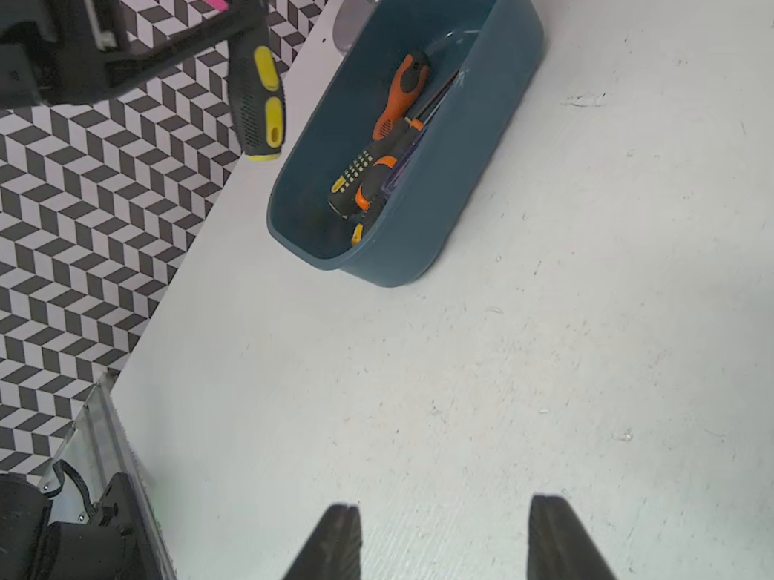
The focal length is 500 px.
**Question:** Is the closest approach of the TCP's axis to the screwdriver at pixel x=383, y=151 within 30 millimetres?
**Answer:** Nope.

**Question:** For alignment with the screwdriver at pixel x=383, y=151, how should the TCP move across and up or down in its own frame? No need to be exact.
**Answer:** It's 25 millimetres left and 35 millimetres down.

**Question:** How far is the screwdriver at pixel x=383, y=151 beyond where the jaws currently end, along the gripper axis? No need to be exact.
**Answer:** Close to 313 millimetres.

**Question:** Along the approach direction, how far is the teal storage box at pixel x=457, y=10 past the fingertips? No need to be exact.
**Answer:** 385 millimetres.

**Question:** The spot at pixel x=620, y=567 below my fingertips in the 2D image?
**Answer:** Yep.

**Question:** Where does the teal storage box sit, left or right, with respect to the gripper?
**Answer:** Right, I think.

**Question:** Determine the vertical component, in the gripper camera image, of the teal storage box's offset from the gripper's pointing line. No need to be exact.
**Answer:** Nudge it 56 millimetres up.

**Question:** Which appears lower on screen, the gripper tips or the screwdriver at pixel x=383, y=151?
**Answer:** In the image, the gripper tips appear lower than the screwdriver at pixel x=383, y=151.

